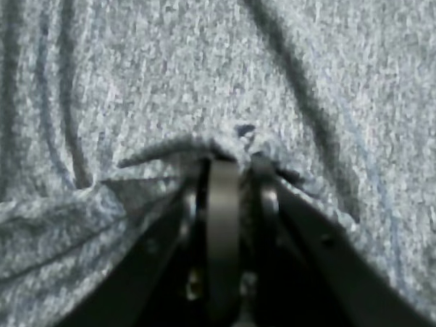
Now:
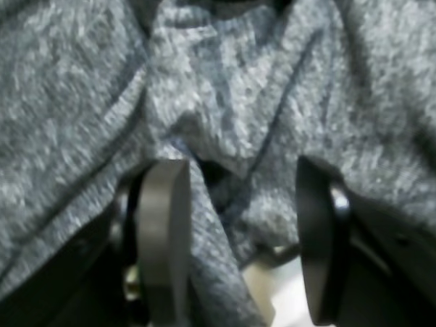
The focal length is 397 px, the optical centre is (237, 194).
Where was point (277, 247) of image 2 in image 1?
out of view
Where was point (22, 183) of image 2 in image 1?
out of view
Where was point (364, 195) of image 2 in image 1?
out of view
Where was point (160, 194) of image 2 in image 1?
moved
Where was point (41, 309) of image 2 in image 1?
on the gripper
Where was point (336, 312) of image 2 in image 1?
on the gripper
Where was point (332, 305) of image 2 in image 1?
on the gripper
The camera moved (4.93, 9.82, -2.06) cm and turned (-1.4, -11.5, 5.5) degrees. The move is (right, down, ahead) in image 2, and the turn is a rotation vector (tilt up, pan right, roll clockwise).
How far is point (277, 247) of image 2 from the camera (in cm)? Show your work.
Match in image 1: out of view, so can't triangulate
Depth ≈ 13.4 cm
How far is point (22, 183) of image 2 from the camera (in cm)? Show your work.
Match in image 1: out of view, so can't triangulate
Depth ≈ 15.4 cm
